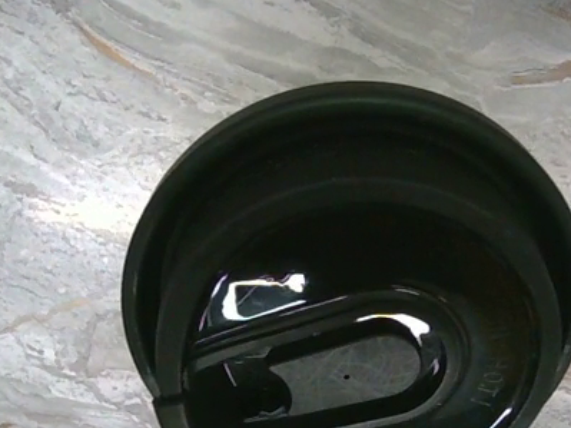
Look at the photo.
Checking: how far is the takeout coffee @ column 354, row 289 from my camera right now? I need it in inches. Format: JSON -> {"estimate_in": 3.5}
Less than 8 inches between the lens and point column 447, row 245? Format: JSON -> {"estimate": true}
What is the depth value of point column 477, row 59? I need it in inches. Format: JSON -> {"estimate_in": 6.9}
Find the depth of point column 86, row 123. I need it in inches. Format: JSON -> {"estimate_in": 7.5}
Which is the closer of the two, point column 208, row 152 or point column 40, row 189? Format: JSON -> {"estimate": "point column 208, row 152"}
